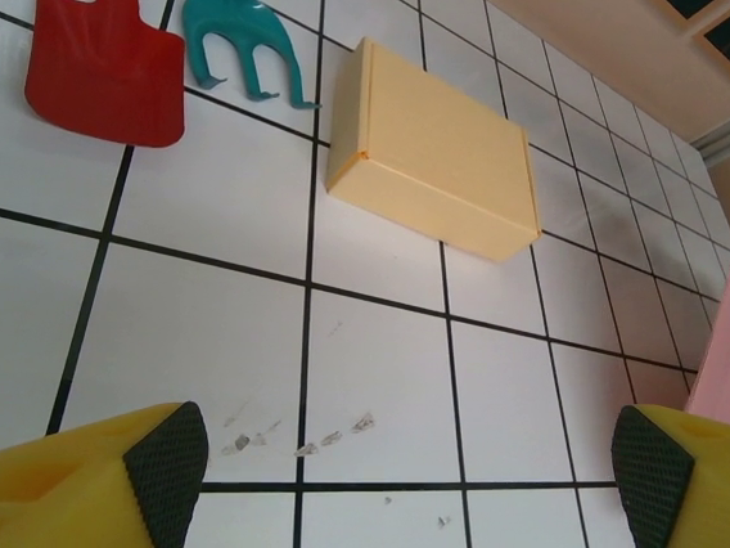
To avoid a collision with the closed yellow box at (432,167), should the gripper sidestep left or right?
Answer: Left.
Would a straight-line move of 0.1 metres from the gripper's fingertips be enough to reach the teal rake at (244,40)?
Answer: No.
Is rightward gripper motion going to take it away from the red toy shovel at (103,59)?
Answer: Yes.
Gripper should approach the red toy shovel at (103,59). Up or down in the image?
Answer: Up.
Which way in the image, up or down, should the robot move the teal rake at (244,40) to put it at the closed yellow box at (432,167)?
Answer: Down.
